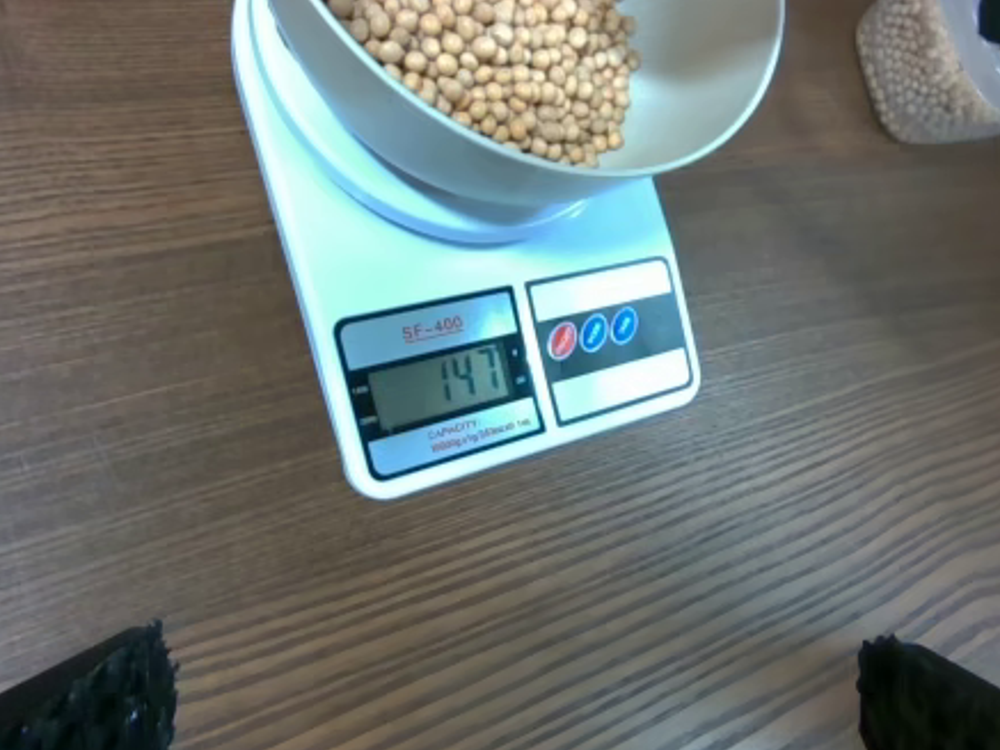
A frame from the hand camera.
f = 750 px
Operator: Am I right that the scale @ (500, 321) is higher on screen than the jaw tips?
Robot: Yes
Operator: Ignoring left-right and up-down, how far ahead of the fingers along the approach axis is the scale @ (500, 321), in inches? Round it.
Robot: 7 inches
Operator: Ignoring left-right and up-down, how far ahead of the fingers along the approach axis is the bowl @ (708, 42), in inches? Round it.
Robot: 9 inches
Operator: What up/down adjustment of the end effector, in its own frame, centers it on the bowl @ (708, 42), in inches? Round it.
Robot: 3 inches up
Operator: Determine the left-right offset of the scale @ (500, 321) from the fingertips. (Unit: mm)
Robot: 13 millimetres left
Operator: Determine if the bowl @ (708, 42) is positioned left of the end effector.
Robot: No
